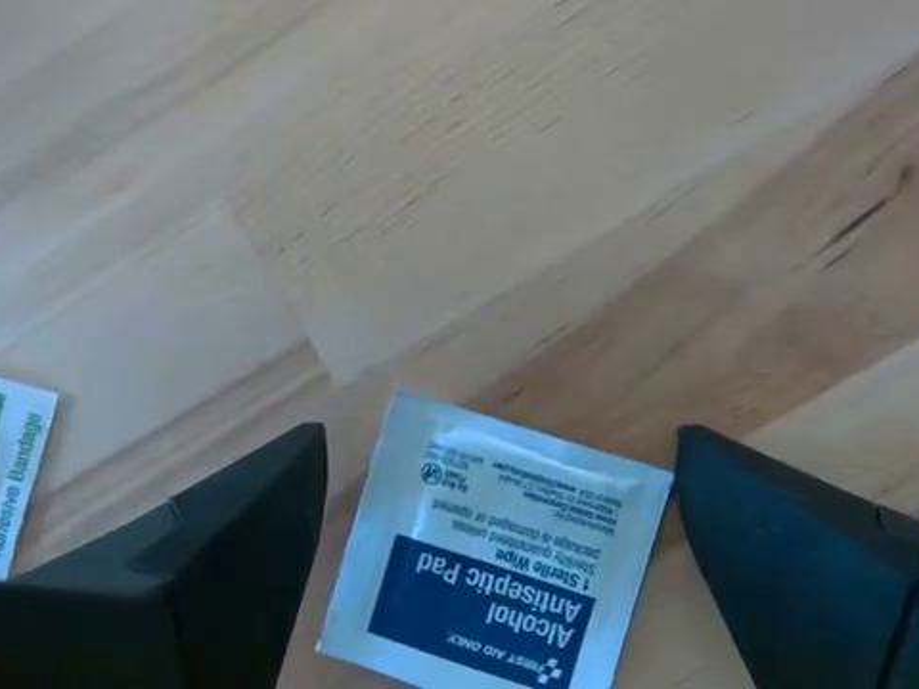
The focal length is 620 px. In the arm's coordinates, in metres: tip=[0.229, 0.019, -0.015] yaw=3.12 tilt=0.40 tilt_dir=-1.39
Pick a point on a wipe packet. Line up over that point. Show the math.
Wipe packet: at (489, 546)
Where the gripper would land: (511, 458)
Offset right in the picture ≈ -0.003 m
Offset up in the picture ≈ -0.012 m
Picture right, in the arm's axes = (cos(yaw), sin(yaw)) = (cos(3.12), sin(3.12)) = (-1.000, 0.022)
Picture up, in the arm's axes = (-sin(yaw), cos(yaw)) = (-0.022, -1.000)
Move = offset right · picture right + offset up · picture up = -0.003 · (-1.000, 0.022) + (-0.012) · (-0.022, -1.000) = (0.003, 0.012) m
Target = tip + move = (0.229, 0.019) + (0.003, 0.012) = (0.232, 0.031) m
Distance to move = √(0.003² + 0.012²) = 0.012 m
Already lined up (within 0.02 m)? 0.012 < 0.02, so yes
